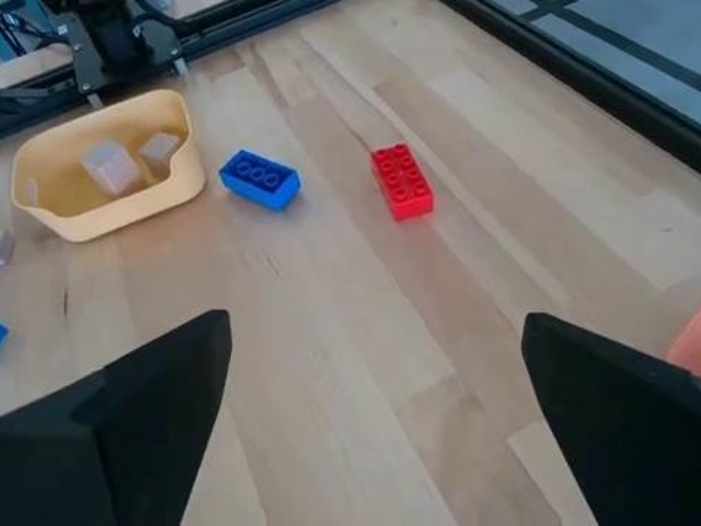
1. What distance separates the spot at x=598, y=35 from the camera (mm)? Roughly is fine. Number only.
1887
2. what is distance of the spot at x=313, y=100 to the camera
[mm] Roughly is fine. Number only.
482
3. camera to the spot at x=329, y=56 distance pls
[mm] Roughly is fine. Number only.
525
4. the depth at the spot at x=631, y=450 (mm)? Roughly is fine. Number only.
77
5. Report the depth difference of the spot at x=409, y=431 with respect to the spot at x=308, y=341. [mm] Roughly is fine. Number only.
-42
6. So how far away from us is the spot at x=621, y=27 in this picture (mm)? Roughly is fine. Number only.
1910
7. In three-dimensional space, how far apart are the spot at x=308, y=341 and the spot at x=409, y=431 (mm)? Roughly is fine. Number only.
89
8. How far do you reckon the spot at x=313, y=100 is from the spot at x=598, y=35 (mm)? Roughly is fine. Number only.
1879
